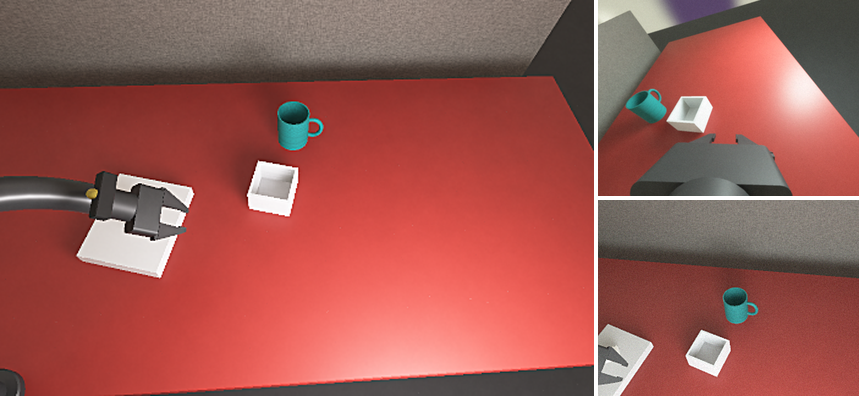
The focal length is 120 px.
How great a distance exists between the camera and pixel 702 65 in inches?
25.65

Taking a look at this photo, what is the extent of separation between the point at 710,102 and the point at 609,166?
14.16 inches

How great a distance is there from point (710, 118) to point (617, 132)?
0.377 metres

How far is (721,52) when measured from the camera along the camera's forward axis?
0.688 metres

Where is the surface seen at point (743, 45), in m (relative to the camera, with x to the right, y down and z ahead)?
(0.088, -0.301, 0.677)

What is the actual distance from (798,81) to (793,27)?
212.3 centimetres

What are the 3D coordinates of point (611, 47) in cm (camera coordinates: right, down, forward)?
(-66.7, -29.0, 71.2)

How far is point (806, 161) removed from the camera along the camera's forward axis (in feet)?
0.855

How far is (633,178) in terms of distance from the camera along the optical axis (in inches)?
13.64

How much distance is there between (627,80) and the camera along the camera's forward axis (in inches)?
30.12

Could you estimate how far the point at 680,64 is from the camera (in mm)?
719

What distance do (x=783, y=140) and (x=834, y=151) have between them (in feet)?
0.346

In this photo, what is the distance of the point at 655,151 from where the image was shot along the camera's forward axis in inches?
15.07

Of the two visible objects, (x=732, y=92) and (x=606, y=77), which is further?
(x=606, y=77)

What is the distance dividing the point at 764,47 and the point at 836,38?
1607 millimetres

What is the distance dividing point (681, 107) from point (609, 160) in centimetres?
27.4

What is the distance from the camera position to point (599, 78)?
626mm

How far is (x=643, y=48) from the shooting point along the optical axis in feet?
3.096

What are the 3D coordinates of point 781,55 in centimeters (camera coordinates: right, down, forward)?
(24.0, -19.1, 52.6)
